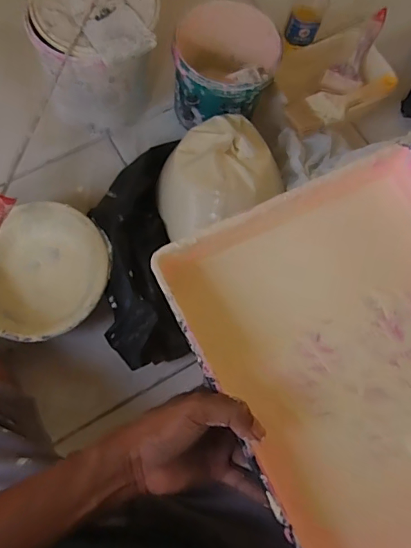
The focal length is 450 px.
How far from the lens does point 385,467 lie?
1.233 ft

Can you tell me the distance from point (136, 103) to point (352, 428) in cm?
64.0

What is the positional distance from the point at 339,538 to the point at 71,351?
437 millimetres

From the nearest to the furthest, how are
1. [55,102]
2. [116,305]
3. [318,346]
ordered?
[318,346], [116,305], [55,102]

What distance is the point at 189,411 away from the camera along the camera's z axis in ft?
1.089

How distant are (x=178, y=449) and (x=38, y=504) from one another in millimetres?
100

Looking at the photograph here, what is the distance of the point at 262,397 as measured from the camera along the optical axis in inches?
15.39

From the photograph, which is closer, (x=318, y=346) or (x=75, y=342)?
(x=318, y=346)

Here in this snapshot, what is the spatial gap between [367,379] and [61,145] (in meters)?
0.613

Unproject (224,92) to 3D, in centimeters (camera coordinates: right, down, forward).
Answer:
(2.8, -27.1, 65.0)

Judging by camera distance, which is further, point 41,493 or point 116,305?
point 116,305

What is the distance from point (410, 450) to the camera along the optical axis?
383 mm

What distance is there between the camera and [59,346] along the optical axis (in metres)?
0.666

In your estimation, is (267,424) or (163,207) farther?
(163,207)

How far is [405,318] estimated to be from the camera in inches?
16.81

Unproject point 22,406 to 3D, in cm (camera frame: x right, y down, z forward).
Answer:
(-21.7, 15.6, 53.1)

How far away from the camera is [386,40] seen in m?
1.021

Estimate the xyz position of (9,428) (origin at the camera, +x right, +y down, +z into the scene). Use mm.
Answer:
(-207, 161, 473)

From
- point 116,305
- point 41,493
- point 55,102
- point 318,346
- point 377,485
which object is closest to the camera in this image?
point 41,493

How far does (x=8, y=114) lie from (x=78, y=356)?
1.676ft

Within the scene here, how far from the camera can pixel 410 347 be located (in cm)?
41.6

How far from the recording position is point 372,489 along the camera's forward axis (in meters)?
0.370

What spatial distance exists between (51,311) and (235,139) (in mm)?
394
